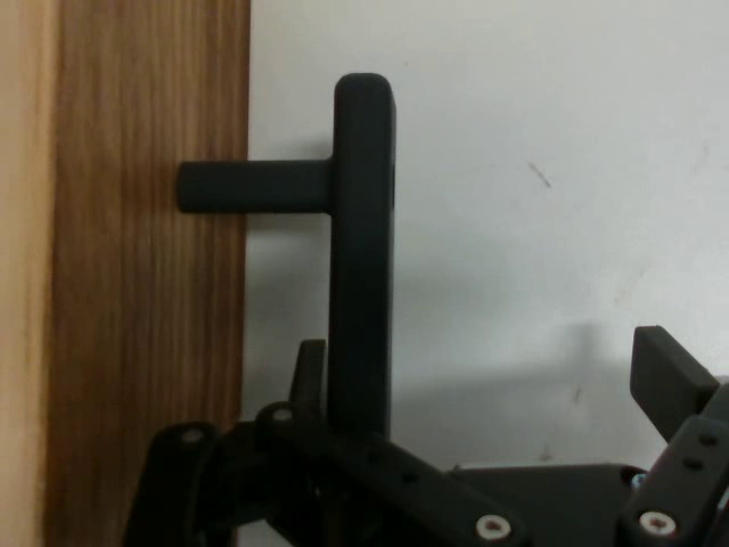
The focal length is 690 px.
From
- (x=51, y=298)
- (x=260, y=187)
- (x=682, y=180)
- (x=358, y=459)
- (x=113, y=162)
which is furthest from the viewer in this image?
(x=682, y=180)

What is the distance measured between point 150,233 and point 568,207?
5.07 inches

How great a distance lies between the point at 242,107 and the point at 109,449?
12.9 cm

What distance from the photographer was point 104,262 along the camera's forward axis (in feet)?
0.50

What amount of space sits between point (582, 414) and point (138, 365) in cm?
13.3

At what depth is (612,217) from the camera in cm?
21.9

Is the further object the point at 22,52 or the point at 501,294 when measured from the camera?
the point at 501,294

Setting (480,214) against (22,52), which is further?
(480,214)

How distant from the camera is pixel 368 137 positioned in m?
0.17

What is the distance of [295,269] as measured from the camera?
0.24m

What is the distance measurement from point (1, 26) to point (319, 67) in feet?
0.41

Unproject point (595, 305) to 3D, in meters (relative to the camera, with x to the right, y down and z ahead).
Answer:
(0.072, 0.010, 0.218)

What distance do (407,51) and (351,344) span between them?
0.12 meters

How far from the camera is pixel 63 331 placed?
139 mm

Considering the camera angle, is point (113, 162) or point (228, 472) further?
point (113, 162)

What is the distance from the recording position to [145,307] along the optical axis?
0.17 m

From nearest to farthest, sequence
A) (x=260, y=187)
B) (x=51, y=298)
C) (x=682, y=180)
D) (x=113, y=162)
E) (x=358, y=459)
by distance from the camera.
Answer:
(x=358, y=459)
(x=51, y=298)
(x=113, y=162)
(x=260, y=187)
(x=682, y=180)

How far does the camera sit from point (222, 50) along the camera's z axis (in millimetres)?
222

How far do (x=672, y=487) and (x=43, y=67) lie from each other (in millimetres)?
133

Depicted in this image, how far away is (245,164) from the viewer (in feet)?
0.59

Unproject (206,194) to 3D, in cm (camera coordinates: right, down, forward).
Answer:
(-4.2, -2.1, 18.2)

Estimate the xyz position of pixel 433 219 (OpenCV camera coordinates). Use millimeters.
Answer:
(23, -18, 230)

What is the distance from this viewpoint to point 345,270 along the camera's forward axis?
0.16m
